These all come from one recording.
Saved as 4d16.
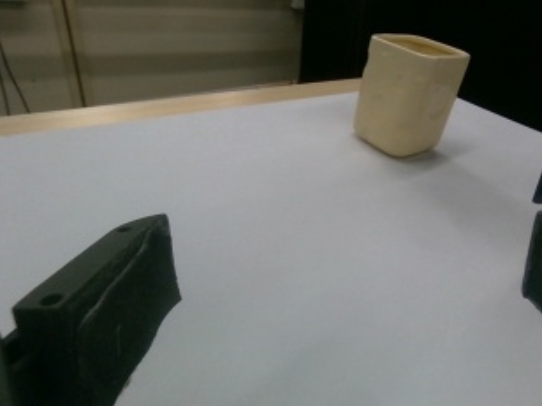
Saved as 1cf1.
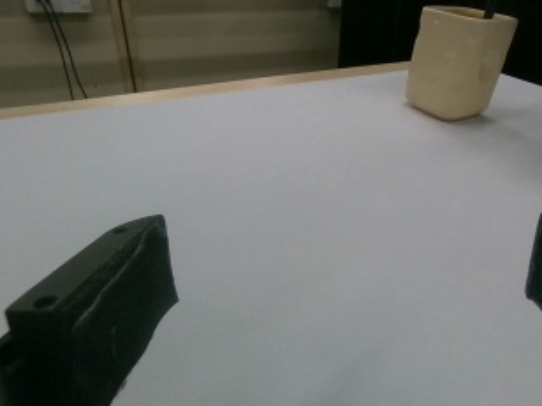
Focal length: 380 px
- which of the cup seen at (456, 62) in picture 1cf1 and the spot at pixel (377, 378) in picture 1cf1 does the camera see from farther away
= cup seen at (456, 62) in picture 1cf1
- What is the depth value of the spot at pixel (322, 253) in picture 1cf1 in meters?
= 0.231
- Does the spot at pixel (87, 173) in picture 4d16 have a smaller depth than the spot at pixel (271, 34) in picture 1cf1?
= yes
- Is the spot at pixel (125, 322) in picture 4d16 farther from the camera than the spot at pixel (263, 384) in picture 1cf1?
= no
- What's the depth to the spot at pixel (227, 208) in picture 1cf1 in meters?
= 0.268
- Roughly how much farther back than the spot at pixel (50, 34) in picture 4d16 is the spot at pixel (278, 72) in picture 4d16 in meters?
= 0.560
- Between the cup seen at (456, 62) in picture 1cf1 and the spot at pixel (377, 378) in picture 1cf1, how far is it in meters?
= 0.343
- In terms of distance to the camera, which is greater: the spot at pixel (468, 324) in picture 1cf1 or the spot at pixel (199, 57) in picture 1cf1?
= spot at pixel (199, 57) in picture 1cf1
